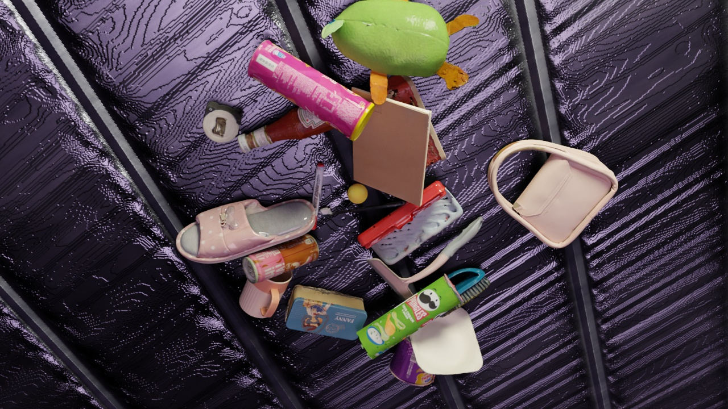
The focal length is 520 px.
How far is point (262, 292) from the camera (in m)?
1.038
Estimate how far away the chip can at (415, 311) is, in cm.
112.3
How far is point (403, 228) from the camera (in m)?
1.006
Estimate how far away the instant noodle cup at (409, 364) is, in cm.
122.3
